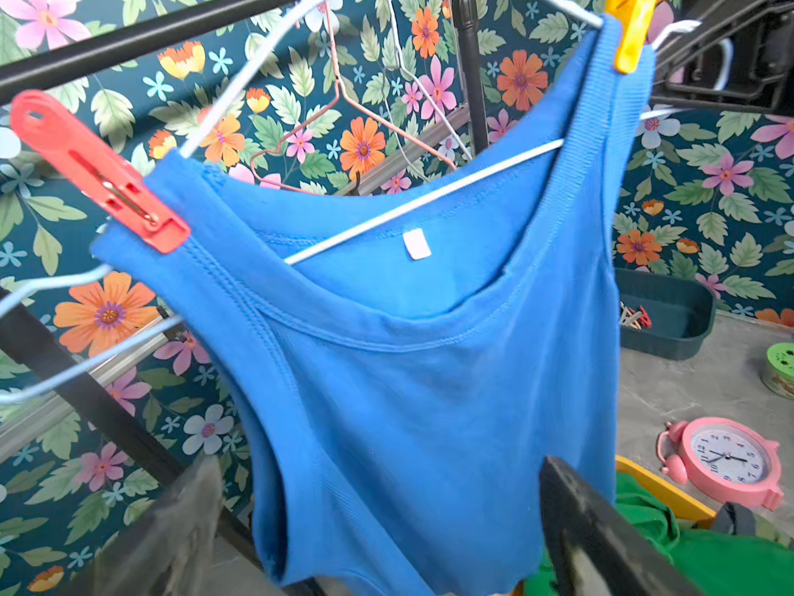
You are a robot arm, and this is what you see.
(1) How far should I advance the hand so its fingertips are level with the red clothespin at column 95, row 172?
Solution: roughly 0.069 m
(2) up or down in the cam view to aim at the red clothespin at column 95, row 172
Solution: up
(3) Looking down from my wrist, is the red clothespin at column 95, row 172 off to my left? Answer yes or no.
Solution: yes
